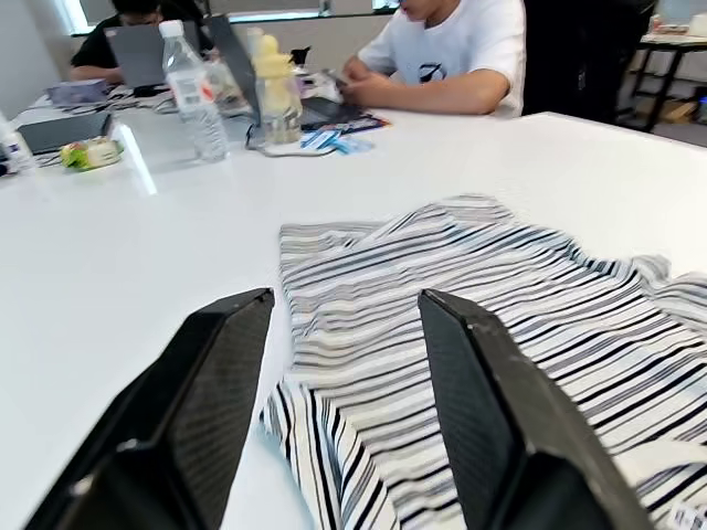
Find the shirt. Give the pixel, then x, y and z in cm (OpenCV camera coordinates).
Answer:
[498, 288], at (13.7, 0.6, 32.3)

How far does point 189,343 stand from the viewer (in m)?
0.065

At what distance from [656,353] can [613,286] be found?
80 mm

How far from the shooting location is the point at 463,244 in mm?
386

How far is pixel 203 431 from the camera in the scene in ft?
0.197

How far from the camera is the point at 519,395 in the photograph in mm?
57

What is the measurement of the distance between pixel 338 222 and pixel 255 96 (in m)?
0.449

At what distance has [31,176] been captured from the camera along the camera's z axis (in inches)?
24.43

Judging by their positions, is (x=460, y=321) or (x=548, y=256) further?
(x=548, y=256)

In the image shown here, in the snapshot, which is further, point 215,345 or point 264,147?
point 264,147

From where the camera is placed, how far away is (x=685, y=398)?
0.748 ft

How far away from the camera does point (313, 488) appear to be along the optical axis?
0.628 feet

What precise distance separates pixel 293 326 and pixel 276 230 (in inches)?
7.10

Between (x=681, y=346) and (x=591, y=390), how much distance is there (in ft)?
0.312

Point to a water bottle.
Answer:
[192, 87]

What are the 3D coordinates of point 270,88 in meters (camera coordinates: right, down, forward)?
(-0.174, -0.391, 0.675)

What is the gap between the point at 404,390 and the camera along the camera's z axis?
0.795 ft

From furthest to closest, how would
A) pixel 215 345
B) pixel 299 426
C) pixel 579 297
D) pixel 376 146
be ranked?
pixel 376 146 → pixel 579 297 → pixel 299 426 → pixel 215 345

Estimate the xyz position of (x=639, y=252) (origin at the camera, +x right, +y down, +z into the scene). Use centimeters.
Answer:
(30.6, -3.3, 36.2)
